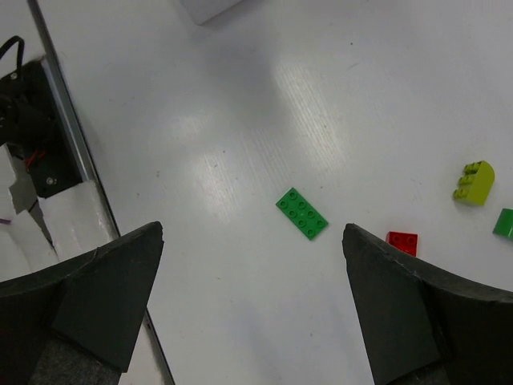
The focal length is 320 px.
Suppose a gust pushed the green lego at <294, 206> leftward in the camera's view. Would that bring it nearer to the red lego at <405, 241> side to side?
no
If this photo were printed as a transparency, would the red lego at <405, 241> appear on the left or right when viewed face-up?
right
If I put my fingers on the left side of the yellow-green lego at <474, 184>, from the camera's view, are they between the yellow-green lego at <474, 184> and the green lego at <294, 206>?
yes
